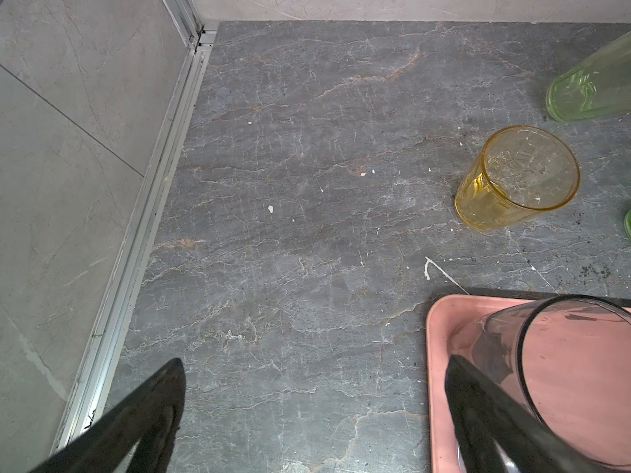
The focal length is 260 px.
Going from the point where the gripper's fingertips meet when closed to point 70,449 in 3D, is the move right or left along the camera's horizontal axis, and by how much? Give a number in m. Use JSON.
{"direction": "left", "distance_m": 0.054}

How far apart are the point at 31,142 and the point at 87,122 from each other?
0.070 m

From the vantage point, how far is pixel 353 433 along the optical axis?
0.899ft

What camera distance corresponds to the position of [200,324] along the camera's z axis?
12.43 inches

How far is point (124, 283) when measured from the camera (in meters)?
0.361

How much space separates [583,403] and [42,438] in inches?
21.35

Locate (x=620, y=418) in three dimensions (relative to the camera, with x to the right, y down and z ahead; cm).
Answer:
(18.6, 10.3, 16.6)

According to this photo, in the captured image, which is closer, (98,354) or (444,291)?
(444,291)

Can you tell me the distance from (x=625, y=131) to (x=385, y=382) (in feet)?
1.420

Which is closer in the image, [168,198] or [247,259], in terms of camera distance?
[247,259]

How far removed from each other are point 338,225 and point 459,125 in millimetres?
215

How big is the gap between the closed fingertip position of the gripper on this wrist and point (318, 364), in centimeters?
21.4

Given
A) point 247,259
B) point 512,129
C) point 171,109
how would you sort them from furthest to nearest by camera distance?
point 171,109 > point 247,259 > point 512,129

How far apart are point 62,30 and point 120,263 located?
27.2 cm

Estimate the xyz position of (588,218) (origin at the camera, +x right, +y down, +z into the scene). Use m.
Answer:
(0.325, -0.021, 0.312)

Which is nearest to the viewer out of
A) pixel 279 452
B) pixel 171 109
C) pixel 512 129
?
pixel 512 129

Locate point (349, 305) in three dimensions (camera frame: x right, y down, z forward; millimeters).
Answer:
(39, 73, 307)

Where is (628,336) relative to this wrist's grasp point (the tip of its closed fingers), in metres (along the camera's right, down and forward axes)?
(0.189, 0.010, 0.065)

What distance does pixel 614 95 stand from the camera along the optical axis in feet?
0.895

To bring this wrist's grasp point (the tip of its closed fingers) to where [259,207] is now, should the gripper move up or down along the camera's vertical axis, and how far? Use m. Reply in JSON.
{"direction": "up", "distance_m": 0.084}

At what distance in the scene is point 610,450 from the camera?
0.158 m

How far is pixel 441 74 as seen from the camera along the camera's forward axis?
385 millimetres

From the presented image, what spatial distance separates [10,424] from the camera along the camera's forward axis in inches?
11.54

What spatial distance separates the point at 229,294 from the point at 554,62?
0.548 metres

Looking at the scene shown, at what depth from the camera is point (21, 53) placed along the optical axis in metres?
0.256

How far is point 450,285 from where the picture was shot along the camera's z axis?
0.304 meters
